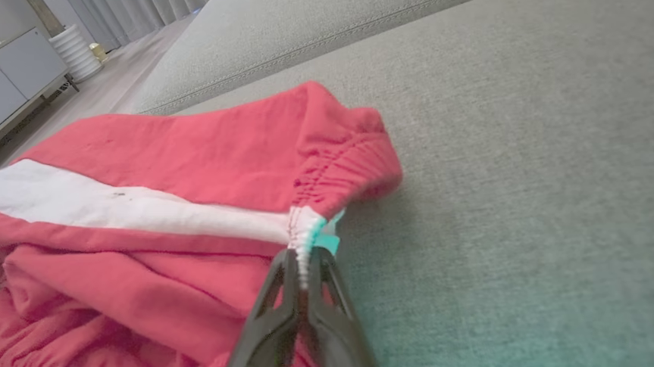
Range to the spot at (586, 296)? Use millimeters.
93 mm

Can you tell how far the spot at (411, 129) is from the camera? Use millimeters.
169 mm

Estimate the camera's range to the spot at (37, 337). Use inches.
4.4 in

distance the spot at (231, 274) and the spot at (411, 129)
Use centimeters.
10.0 cm

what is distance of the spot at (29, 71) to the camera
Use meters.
2.382 m

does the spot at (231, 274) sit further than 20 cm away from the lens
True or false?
false

